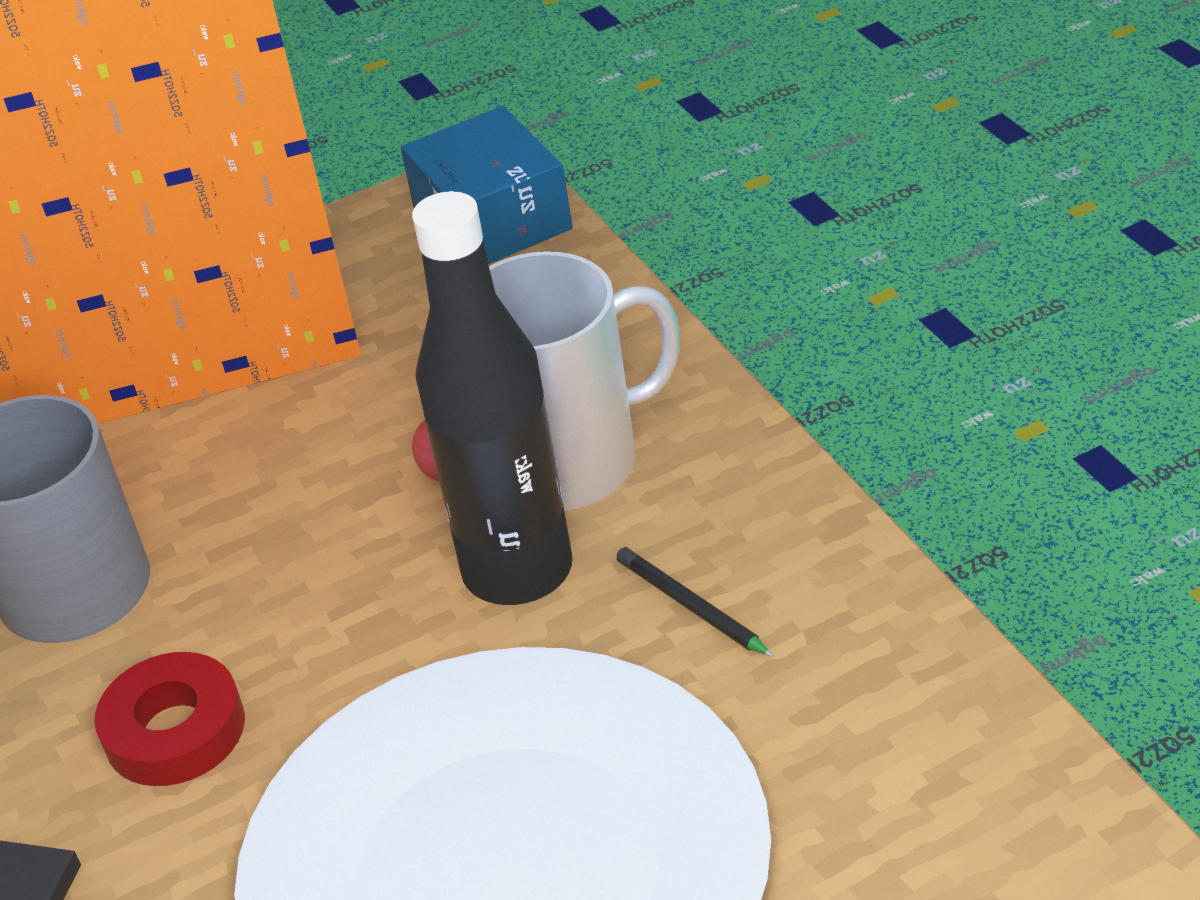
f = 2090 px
How far away does the pen at x=691, y=601 sit from the point where this was shot? Give it in mm. 1061 mm.
What is the depth value of the bottle at x=486, y=417? Give it in mm. 999 mm.
Please verify whether the lens is less than 700 mm from the box at x=494, y=178. (Y/N) N.
Which one is closer up, pixel x=1087, y=332 or pixel x=20, y=327? Pixel x=20, y=327.
How far back from the lens is pixel x=312, y=519? Give it in mm. 1152 mm.
Pixel x=498, y=602: more than 2100 mm from the lens or not? (Y/N) N.
